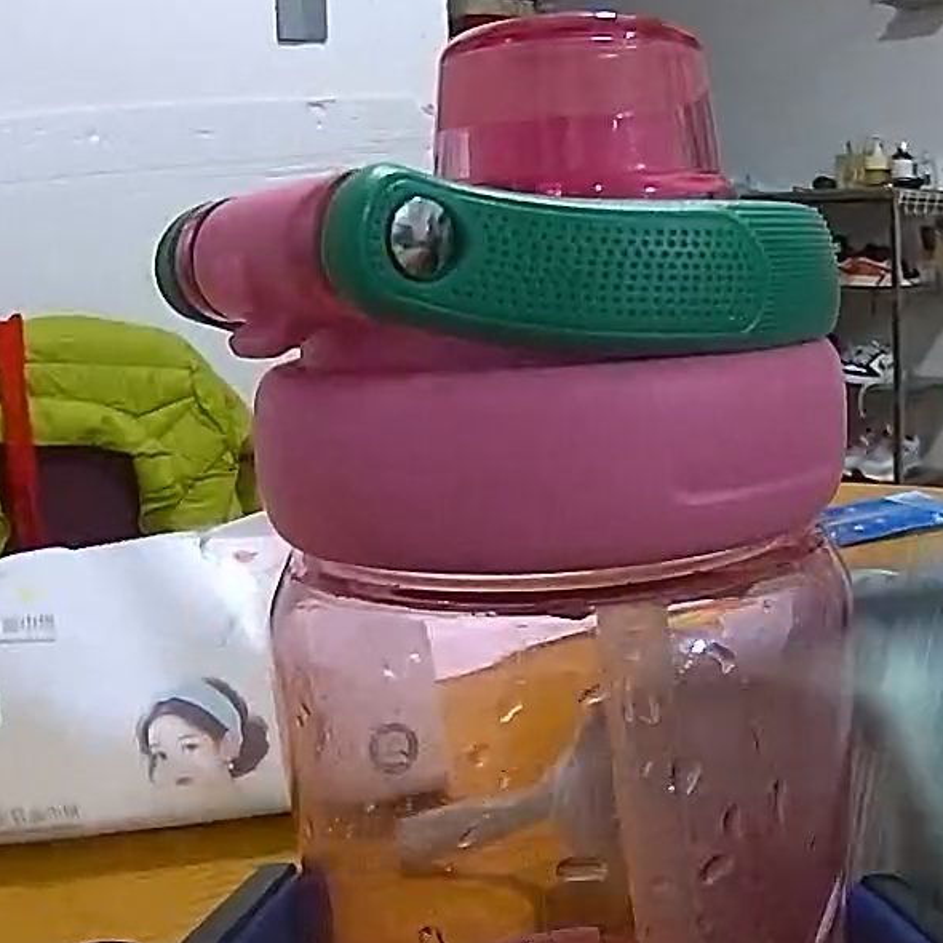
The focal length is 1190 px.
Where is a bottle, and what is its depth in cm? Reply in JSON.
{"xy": [563, 609], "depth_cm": 10.7}
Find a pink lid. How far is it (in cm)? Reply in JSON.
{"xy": [545, 104], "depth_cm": 9.6}
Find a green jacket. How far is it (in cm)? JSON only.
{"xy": [119, 385], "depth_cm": 138.8}
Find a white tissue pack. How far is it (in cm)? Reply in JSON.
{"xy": [91, 689], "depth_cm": 32.7}
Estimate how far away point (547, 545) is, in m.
0.104
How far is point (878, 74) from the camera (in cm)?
293.7
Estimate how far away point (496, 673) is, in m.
0.107
